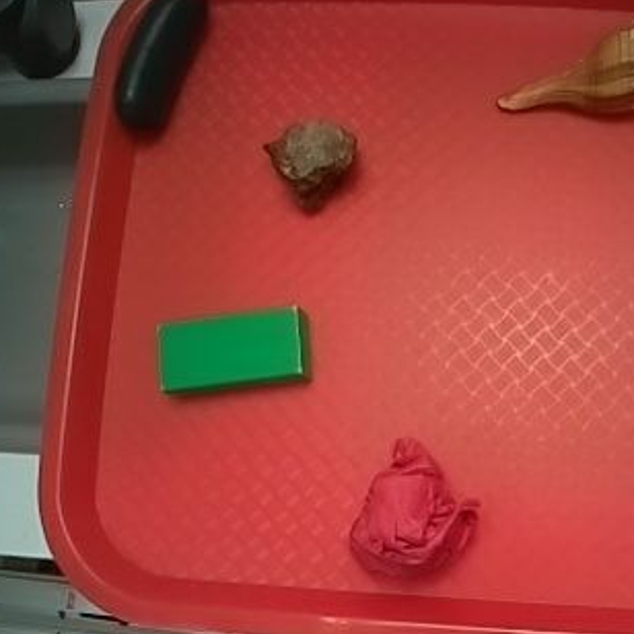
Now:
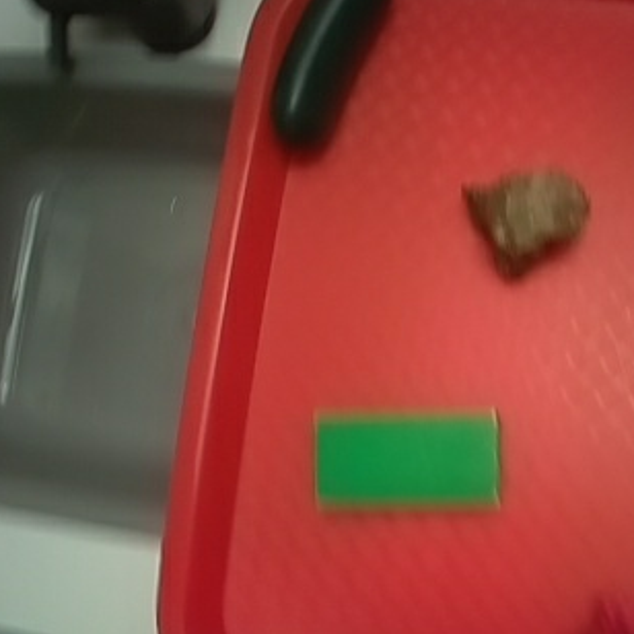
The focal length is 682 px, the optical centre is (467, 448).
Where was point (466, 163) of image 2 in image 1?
[271, 131]
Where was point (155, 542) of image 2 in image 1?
[40, 452]
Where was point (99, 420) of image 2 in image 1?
out of view
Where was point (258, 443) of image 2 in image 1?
[119, 359]
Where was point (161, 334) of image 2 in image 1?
[42, 287]
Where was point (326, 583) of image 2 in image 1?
[178, 464]
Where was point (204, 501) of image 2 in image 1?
[74, 404]
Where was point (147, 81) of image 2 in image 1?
[28, 98]
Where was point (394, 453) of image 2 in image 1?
[223, 350]
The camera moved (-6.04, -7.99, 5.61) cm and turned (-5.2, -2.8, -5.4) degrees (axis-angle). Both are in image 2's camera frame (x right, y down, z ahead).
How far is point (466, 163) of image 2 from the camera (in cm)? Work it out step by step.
Match in image 1: (271, 131)
Lens distortion: too large to triangulate
Depth ≈ 24.4 cm
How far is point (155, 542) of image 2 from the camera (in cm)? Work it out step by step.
Match in image 1: (40, 452)
Lens distortion: too large to triangulate
Depth ≈ 25.6 cm
